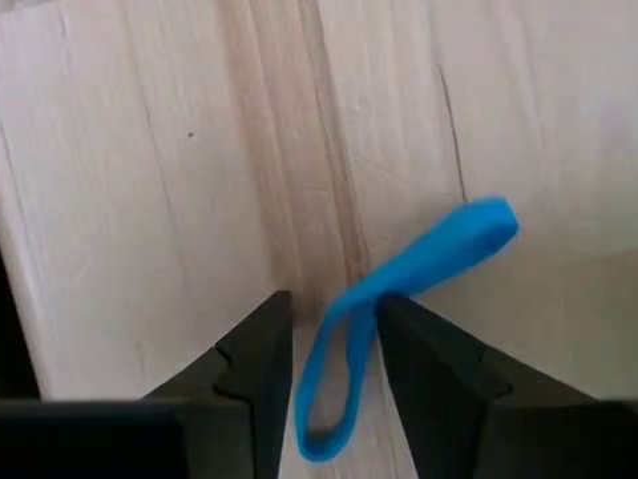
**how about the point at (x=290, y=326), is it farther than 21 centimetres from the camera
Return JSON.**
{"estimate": false}

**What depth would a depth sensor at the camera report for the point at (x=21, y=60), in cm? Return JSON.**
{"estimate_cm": 9.4}

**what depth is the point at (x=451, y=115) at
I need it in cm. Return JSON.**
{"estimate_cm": 9.6}

